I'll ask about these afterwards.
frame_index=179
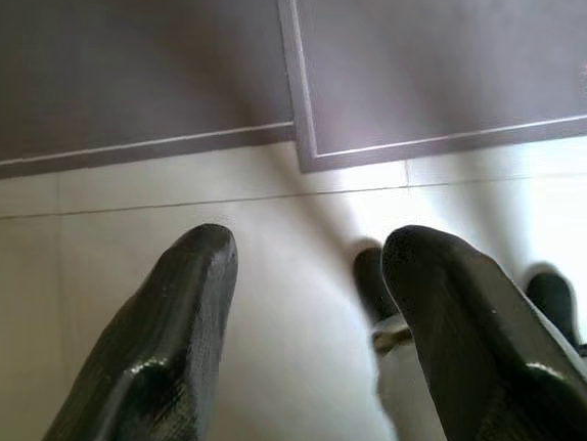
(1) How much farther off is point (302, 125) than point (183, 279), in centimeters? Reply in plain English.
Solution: Depth-wise, point (302, 125) exceeds point (183, 279) by 58.7 cm.
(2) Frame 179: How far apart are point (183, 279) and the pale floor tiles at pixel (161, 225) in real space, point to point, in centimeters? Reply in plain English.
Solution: The pale floor tiles at pixel (161, 225) lie at a distance from point (183, 279) of about 65.0 cm.
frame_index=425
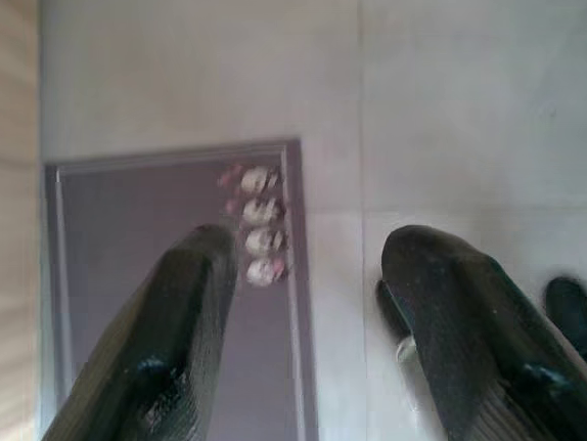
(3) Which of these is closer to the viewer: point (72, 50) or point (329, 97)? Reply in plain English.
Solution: For point (72, 50) versus point (329, 97), closer to the camera is point (329, 97).
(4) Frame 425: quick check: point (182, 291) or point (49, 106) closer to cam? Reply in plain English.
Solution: Between point (49, 106) and point (182, 291), the nearer to the camera turns out to be point (182, 291).
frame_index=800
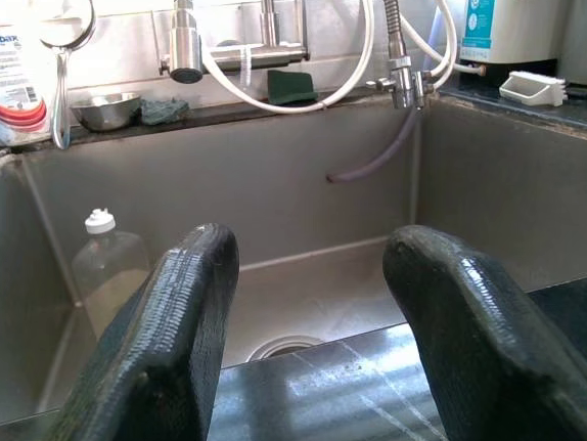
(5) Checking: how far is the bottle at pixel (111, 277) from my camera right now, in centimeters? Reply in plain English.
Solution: The estimated depth of the bottle at pixel (111, 277) from the camera is 44.1 cm.
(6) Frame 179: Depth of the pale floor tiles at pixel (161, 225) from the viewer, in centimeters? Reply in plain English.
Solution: The camera sees the pale floor tiles at pixel (161, 225) at a depth of 68.7 cm.
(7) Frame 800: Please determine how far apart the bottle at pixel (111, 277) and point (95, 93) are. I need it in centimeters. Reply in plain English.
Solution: The Euclidean distance from the bottle at pixel (111, 277) to point (95, 93) measures 22.7 cm.
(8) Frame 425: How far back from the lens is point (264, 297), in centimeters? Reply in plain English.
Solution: The image puts point (264, 297) at a depth of 66.3 cm.
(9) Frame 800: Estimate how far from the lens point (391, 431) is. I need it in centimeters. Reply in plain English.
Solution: Point (391, 431) sits 9.8 cm from the camera.
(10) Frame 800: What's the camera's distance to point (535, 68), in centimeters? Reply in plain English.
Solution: Point (535, 68) lies at roughly 50.5 cm from the camera.
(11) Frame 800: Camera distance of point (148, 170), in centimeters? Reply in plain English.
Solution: The z-distance from the camera to point (148, 170) is 50.6 cm.
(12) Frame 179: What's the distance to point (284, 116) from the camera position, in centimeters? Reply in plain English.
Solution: In camera coordinates, point (284, 116) has a depth of 65.7 cm.
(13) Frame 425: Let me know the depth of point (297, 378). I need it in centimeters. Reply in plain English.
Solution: Measured from the camera, point (297, 378) is 65.9 cm away.
